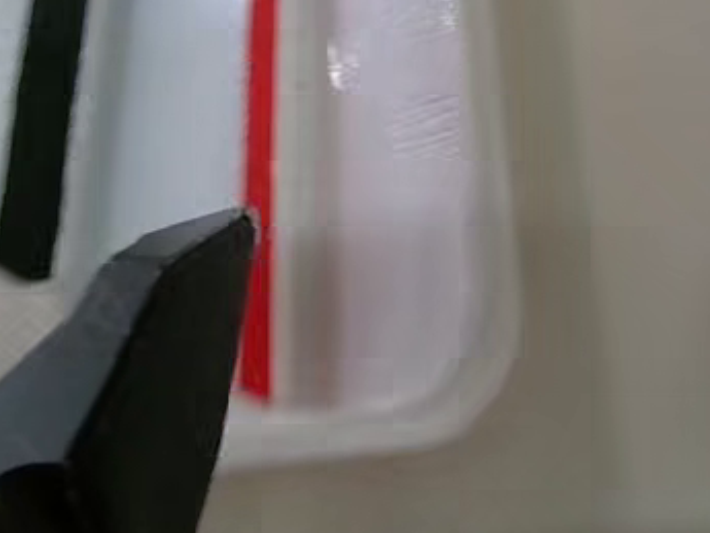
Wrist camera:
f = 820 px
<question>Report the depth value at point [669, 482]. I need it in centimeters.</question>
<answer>10.6 centimeters</answer>
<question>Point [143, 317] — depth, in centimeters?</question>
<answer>7.4 centimeters</answer>
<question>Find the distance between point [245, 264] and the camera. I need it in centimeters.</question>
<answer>10.6 centimeters</answer>
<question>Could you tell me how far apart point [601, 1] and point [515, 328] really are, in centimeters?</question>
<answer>5.9 centimeters</answer>
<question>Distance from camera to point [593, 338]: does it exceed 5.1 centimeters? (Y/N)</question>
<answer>Y</answer>
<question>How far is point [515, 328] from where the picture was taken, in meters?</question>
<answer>0.121 meters</answer>
